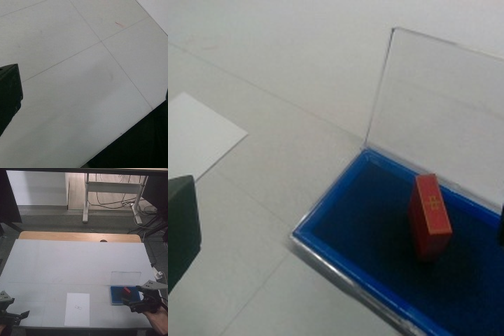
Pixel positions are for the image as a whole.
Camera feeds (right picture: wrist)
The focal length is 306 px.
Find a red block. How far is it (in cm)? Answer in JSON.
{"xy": [430, 213], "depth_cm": 14.5}
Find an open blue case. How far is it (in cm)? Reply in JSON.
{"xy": [360, 210], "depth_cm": 19.5}
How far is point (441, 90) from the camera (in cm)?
26.5
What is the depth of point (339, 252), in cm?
18.1
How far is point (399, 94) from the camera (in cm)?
27.0
